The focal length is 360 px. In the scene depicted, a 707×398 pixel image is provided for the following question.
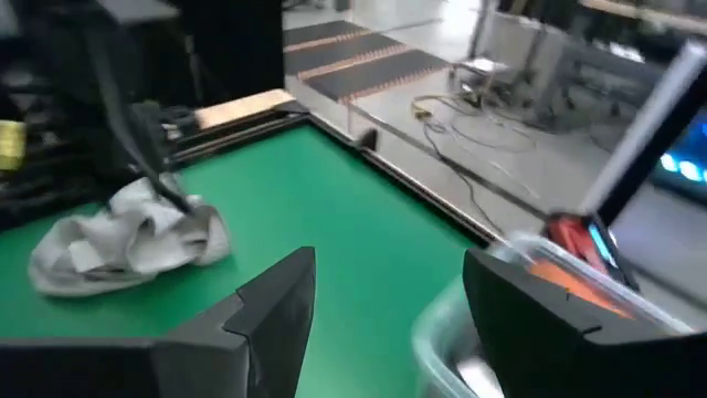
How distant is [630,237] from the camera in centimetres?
186.6

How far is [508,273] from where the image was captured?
8.5cm

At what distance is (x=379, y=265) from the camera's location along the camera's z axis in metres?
0.499

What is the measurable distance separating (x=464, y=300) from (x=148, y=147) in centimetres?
32.1

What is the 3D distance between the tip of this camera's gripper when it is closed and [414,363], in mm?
335

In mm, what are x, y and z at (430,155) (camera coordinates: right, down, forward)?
(462, -285, 2297)

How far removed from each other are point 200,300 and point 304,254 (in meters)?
0.400

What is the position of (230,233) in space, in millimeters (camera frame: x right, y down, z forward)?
(-186, 49, 528)

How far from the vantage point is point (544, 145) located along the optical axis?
96.89 inches

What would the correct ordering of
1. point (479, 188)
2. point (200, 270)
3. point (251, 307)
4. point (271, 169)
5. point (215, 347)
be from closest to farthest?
point (215, 347) < point (251, 307) < point (200, 270) < point (271, 169) < point (479, 188)

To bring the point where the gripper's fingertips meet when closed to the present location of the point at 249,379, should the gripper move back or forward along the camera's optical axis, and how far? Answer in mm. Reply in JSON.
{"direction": "back", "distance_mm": 51}

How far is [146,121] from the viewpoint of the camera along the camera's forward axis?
33.7 centimetres

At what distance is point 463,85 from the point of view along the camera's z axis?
2.987 meters

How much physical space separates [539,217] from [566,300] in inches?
80.47

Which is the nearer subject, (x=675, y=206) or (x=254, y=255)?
(x=254, y=255)

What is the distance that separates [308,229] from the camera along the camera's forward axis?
54.5cm

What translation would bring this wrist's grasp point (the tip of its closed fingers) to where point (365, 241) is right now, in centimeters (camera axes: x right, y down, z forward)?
(0.1, 4.2, 42.3)

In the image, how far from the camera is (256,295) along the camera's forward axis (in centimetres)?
7.3

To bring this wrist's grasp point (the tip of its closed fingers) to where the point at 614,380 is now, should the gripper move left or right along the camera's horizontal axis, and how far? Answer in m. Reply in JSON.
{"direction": "right", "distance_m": 0.027}

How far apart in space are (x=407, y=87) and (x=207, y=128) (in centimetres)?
254.7

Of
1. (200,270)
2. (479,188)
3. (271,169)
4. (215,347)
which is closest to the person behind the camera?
(215,347)

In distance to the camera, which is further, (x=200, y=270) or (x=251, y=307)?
(x=200, y=270)

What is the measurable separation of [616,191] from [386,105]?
5.478 ft

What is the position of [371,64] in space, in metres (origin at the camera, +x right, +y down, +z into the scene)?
(0.133, -1.265, 3.370)

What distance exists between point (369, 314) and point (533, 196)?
1882 millimetres

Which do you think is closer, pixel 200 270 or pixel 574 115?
pixel 200 270

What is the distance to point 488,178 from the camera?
7.007ft
